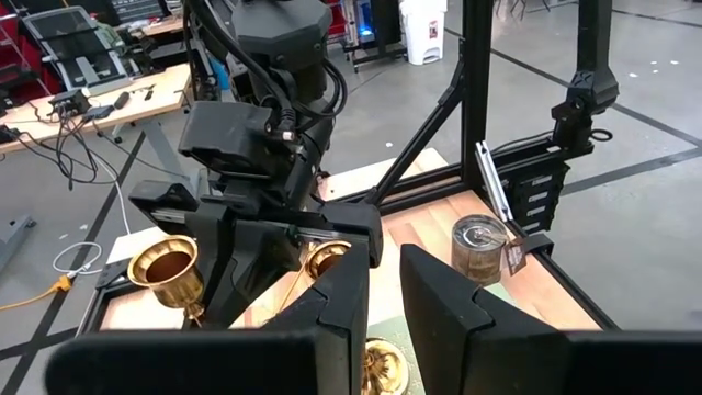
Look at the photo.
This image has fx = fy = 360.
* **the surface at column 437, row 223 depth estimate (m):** 0.67
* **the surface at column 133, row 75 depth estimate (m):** 2.14
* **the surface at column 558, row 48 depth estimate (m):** 3.47
